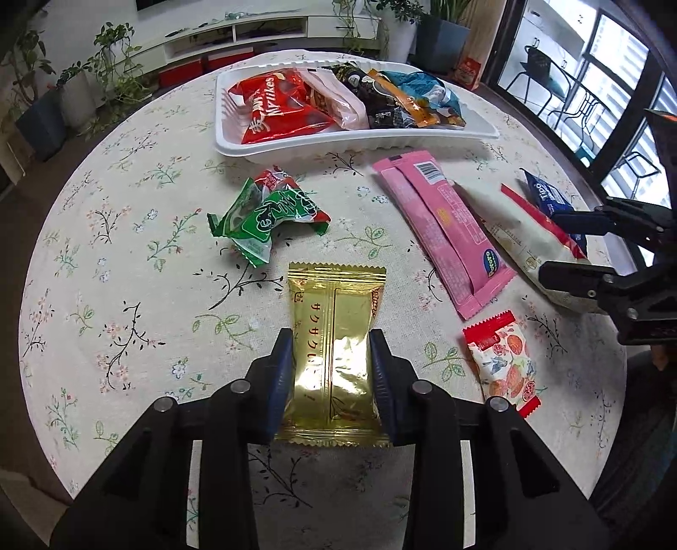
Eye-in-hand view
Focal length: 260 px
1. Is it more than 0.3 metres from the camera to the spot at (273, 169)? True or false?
False
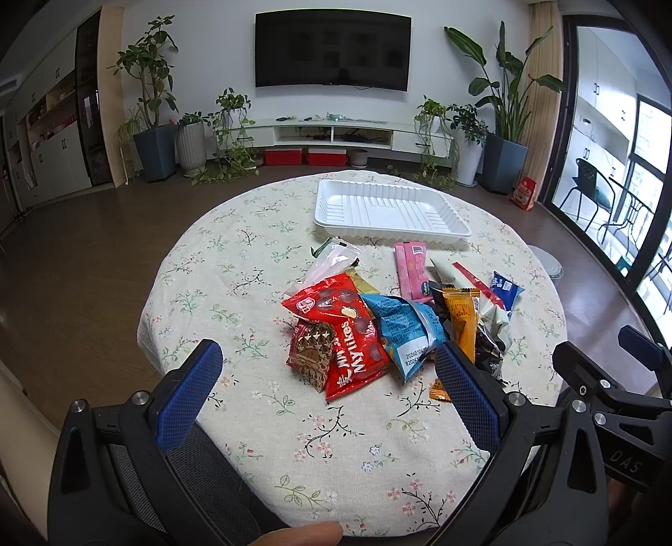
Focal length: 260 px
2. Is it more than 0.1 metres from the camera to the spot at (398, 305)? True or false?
True
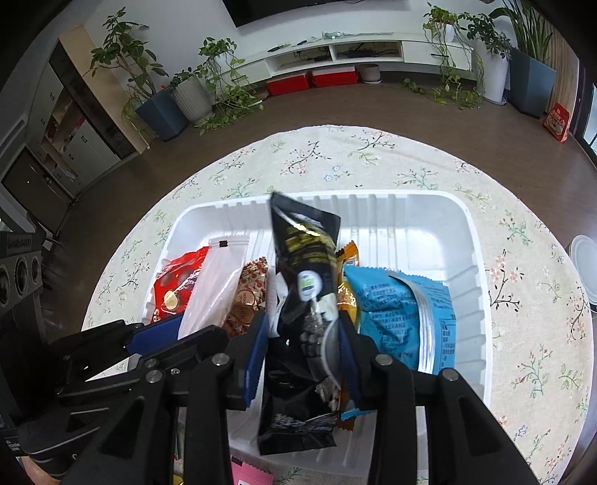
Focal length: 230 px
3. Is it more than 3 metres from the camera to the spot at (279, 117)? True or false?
False
